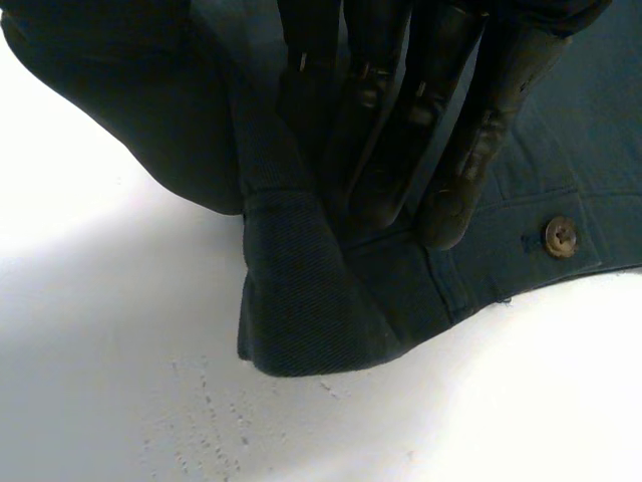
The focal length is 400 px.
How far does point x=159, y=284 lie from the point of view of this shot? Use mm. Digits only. 135
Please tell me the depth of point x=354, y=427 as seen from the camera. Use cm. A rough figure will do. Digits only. 14
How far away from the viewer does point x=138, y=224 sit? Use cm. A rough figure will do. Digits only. 14
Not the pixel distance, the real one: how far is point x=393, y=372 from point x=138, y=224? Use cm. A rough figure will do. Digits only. 11
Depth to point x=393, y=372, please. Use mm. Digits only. 143
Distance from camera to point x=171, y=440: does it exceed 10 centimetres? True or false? true
